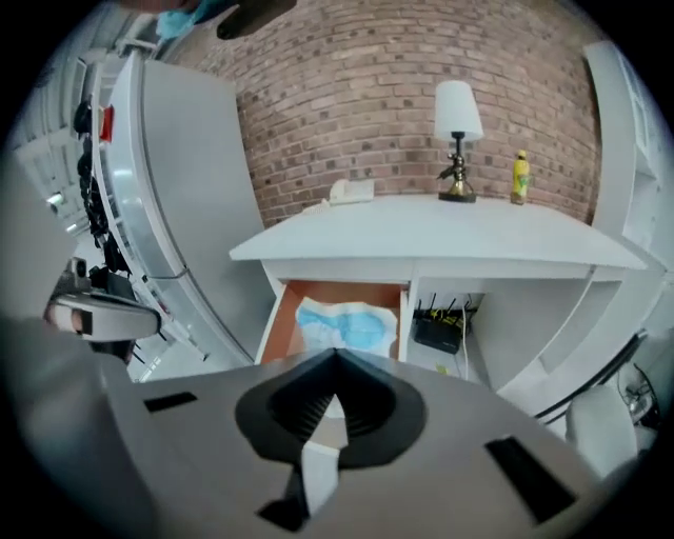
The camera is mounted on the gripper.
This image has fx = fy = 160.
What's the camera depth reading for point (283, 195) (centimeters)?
77.5
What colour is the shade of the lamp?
The lampshade is white.
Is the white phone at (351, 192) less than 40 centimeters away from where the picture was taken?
No
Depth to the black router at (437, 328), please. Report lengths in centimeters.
81.6
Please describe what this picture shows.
The picture shows a wide-angle view of a white desk against a brick wall, with a lamp, a yellow bottle and a white telephone on top, an open drawer holding a blue and white cloth, and a tall pale appliance to the left.
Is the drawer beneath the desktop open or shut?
The drawer is open.
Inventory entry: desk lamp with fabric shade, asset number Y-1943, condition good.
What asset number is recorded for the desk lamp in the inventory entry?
The recorded asset number is Y-1943.
